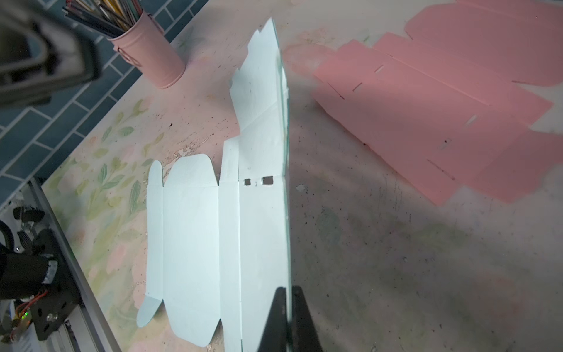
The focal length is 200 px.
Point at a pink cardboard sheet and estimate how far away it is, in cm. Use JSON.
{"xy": [495, 34], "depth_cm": 28.4}
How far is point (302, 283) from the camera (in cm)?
23.4
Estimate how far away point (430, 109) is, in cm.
26.9
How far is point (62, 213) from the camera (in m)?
0.41
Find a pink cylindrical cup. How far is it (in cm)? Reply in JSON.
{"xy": [143, 47], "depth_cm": 40.5}
